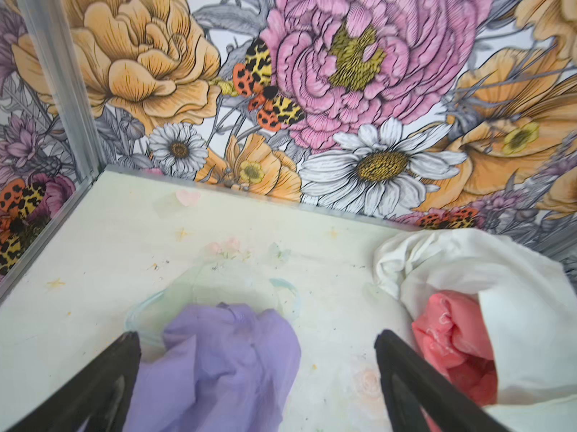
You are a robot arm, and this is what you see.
1. Estimate the camera's range to point x=84, y=377. Tell me briefly.
Maybe 6.3 centimetres.
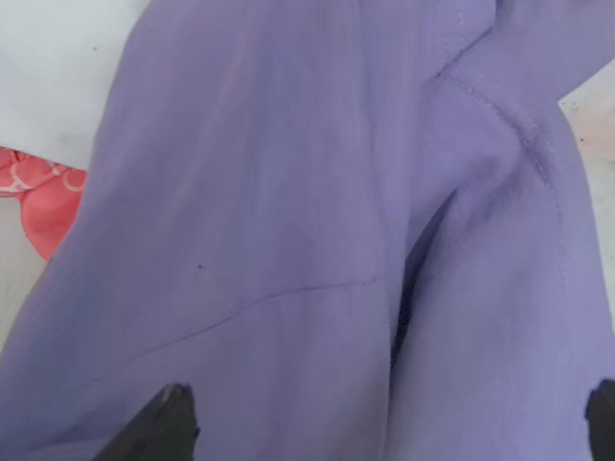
2. Estimate the camera's range to point x=294, y=306. Tell me briefly.
Maybe 15.8 centimetres.
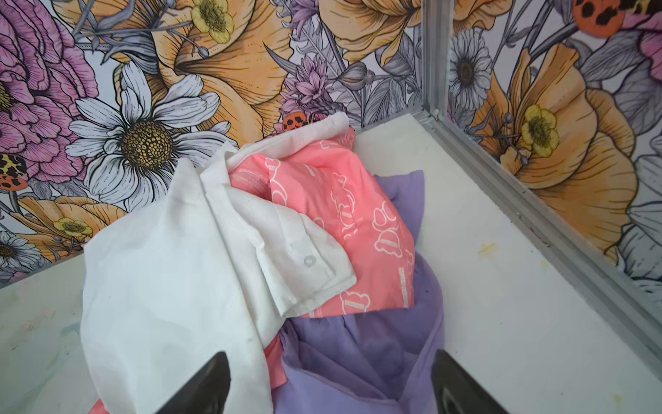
3. Estimate the camera's range to point x=75, y=149. Tell me briefly.
Maybe 45.7 centimetres.
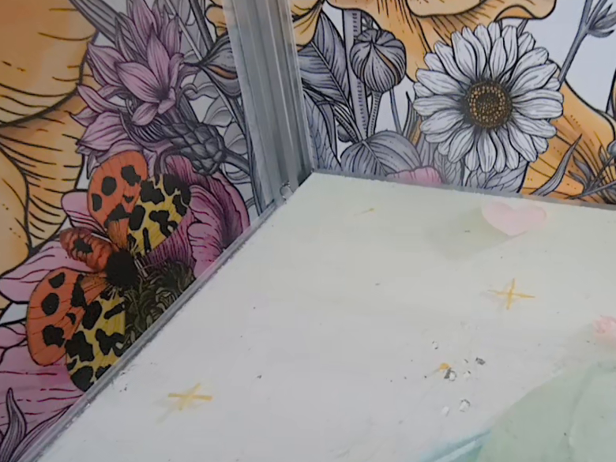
4. Estimate the camera's range to point x=591, y=187. Tell me briefly.
Maybe 43.0 centimetres.
